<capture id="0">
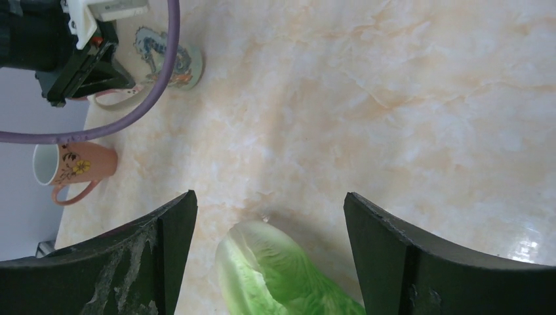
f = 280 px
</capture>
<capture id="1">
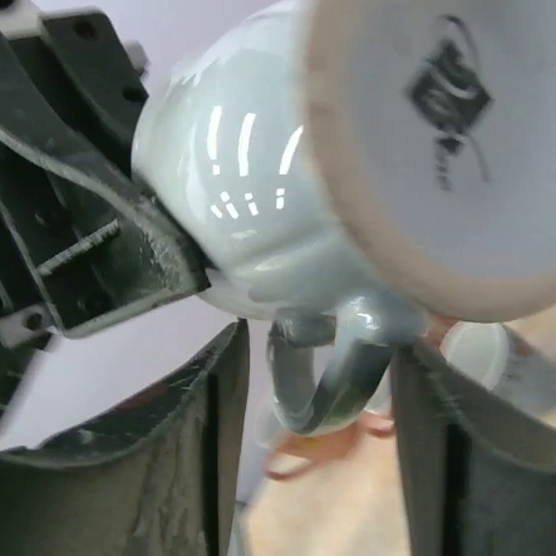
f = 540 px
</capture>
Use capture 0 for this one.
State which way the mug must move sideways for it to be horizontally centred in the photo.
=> right
